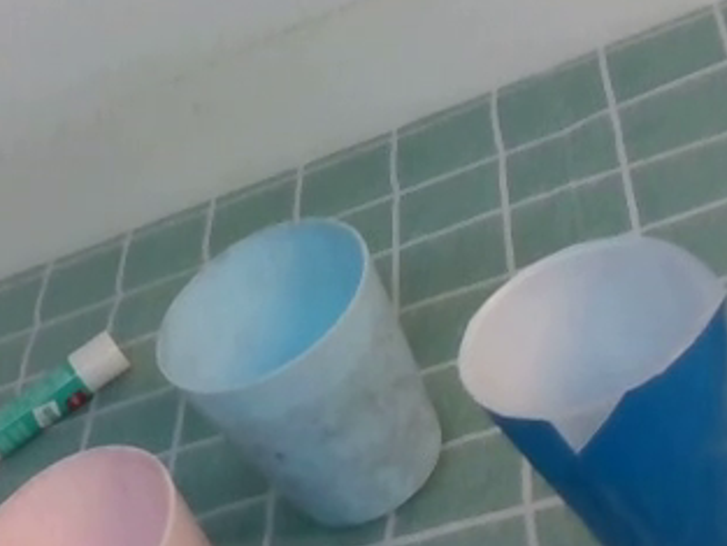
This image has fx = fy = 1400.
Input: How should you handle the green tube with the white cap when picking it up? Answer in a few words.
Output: Grip gently, without squeezing hard
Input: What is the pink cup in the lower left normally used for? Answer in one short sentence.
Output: It is normally used for holding drinks.
Input: Where along the depth axis is the surface at <154, 437>, counting from the camera? Report lengths in cm.
Output: 58.9cm or so.
Input: Which of the surface at <723, 491> and the surface at <402, 159> is the camera farther from?
Output: The surface at <402, 159> is further away.
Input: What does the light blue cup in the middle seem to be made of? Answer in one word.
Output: Plastic
